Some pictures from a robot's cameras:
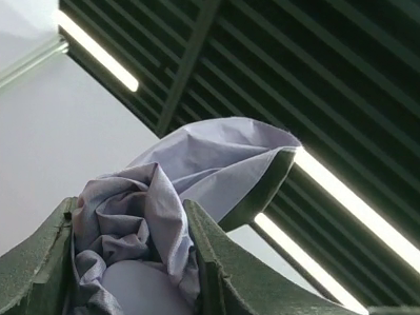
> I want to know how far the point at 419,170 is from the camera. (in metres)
1.96
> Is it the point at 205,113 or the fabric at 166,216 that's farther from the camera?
point at 205,113
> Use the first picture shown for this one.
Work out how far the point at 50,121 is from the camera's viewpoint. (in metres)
0.90
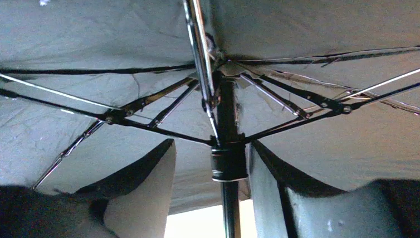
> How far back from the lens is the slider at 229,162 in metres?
0.12
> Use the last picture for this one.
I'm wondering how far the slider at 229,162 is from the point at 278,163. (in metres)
0.03
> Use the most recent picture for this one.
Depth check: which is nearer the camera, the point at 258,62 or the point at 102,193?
point at 102,193
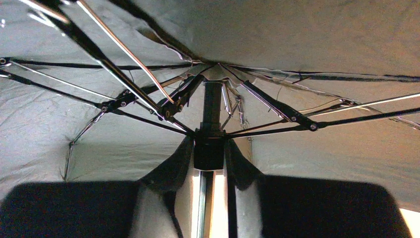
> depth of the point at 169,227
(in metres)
0.04
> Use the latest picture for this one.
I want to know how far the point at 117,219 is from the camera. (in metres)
0.03
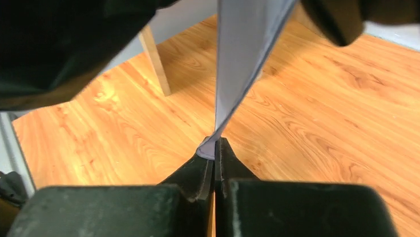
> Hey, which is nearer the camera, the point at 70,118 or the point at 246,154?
point at 246,154
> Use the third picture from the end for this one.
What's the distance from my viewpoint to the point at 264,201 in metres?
0.09
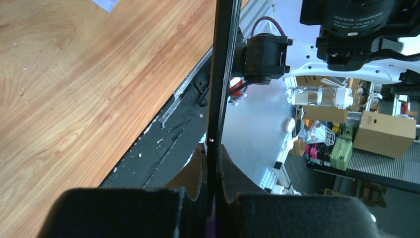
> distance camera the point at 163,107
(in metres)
0.38
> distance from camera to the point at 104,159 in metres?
0.31
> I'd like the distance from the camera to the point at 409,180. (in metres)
3.09
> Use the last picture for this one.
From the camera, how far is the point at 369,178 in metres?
3.34
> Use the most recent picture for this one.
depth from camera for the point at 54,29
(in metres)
0.24
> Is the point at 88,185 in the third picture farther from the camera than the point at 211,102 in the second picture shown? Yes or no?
No.
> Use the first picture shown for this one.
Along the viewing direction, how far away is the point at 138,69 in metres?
2.71
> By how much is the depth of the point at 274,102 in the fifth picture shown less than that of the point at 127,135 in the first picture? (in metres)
0.21
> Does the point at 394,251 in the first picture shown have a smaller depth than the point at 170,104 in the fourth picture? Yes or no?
No.
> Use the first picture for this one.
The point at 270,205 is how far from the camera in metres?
2.85
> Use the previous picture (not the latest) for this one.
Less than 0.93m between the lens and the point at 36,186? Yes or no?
Yes.
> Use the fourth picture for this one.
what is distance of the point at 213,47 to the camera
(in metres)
0.59
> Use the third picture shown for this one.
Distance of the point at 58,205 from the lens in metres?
0.03
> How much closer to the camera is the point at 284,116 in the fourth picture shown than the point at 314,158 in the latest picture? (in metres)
3.21
